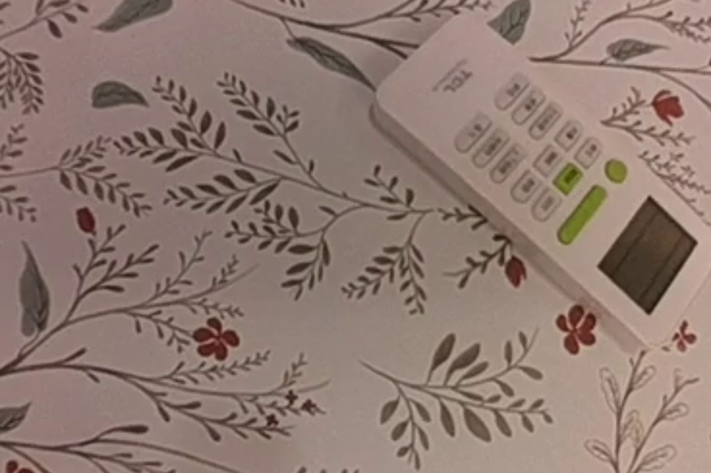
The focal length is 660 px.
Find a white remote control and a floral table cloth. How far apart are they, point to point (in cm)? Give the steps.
White remote control: at (464, 105), depth ≈ 22.8 cm
Floral table cloth: at (143, 294), depth ≈ 21.1 cm
Offset in the image plane ≈ 12.8 cm
Depth offset = 22.8 - 21.1 = 1.7 cm
Straight-line distance = sqrt(offset in the image plane^2 + depth offset^2) = sqrt(12.8^2 + 1.7^2) = 12.9 cm
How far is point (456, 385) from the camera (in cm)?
22.4
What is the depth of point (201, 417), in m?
0.207
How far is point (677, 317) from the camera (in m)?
0.228
